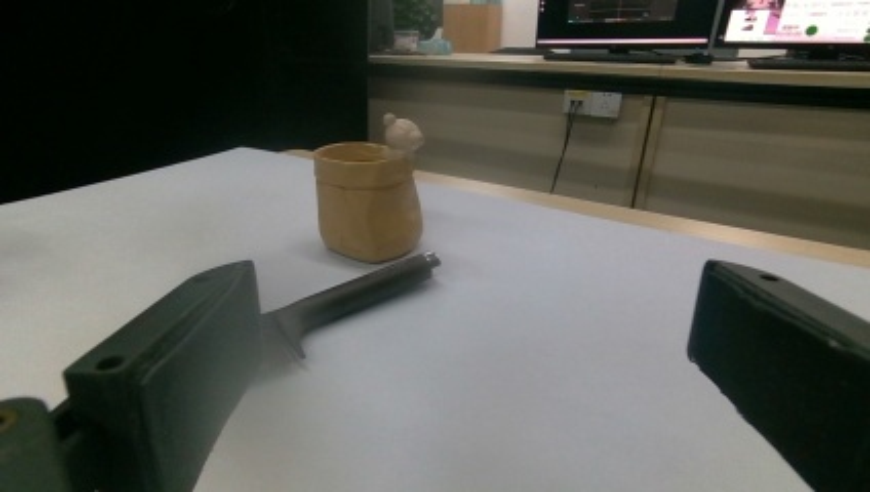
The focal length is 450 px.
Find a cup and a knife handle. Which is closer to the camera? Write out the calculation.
Cup: pixel (366, 199), depth ≈ 32.3 cm
Knife handle: pixel (353, 294), depth ≈ 28.1 cm
Depths: 28.1 < 32.3
Answer: knife handle
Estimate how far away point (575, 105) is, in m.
1.398
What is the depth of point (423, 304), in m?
0.294
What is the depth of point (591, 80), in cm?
134.8
